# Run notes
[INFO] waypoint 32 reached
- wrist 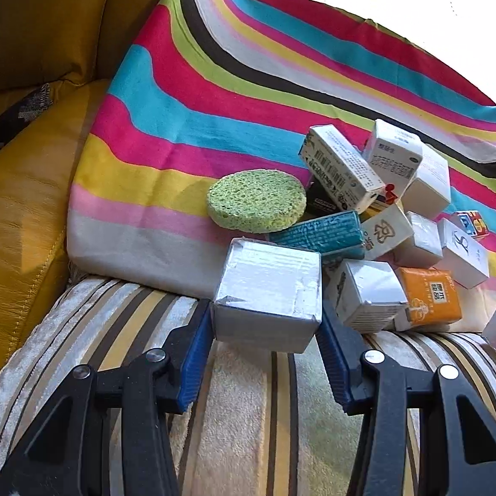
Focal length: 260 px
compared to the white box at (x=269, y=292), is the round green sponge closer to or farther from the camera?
Farther
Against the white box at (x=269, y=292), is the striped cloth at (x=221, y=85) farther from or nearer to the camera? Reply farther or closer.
Farther
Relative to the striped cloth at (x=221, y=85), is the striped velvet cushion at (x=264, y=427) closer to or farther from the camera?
Closer
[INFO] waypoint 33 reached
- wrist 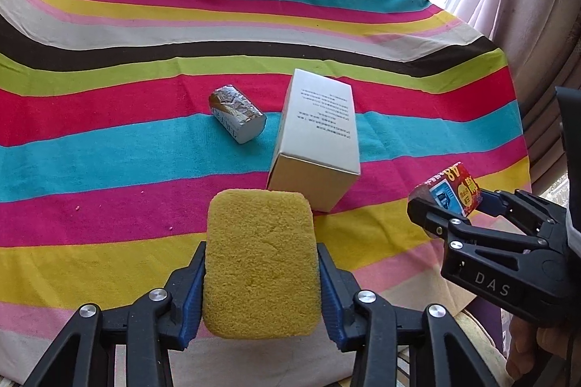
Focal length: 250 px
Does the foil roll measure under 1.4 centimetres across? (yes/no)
No
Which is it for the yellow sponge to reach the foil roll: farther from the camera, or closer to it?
Farther
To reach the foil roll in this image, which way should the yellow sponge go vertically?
Up
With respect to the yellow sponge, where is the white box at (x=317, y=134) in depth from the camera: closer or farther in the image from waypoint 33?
Farther
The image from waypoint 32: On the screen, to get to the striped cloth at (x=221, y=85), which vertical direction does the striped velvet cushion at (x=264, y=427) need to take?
Up
